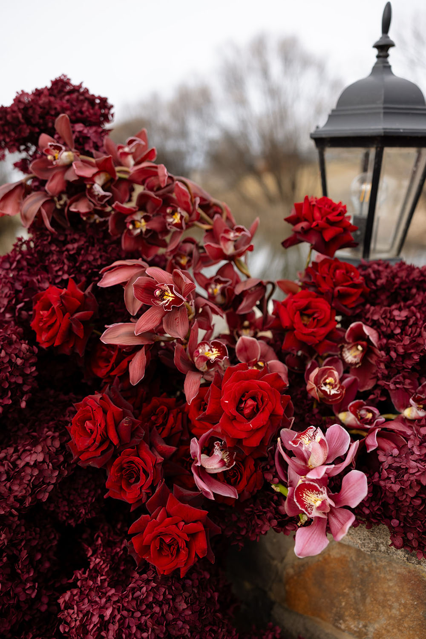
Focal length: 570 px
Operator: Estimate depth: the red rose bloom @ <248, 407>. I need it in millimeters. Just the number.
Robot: 532
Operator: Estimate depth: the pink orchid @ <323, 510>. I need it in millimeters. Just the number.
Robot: 519
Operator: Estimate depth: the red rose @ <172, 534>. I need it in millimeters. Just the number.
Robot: 547
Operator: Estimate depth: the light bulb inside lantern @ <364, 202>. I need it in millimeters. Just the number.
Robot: 858
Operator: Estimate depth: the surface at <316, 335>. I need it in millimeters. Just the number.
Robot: 648
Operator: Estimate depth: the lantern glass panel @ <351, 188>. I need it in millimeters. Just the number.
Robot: 891
